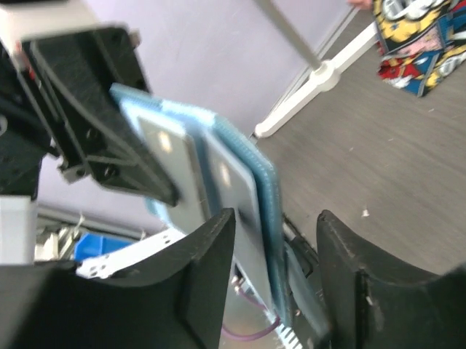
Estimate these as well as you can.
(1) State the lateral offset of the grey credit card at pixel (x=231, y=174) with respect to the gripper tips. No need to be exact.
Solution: Left 0.02m.
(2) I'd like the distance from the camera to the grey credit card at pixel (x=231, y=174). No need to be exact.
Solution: About 0.14m.
